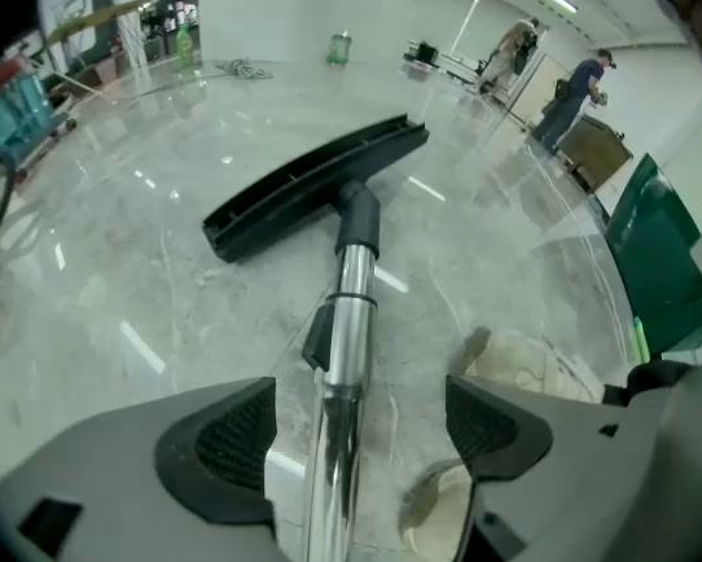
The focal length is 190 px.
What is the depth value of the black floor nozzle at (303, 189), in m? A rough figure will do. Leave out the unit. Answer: 0.16
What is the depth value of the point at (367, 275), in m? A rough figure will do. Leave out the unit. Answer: 0.12
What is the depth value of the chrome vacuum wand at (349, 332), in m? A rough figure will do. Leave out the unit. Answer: 0.11
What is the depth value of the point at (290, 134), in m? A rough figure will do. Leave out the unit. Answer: 0.27
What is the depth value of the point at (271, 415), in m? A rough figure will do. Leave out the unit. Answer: 0.08
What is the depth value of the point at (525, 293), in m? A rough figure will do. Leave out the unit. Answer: 0.22
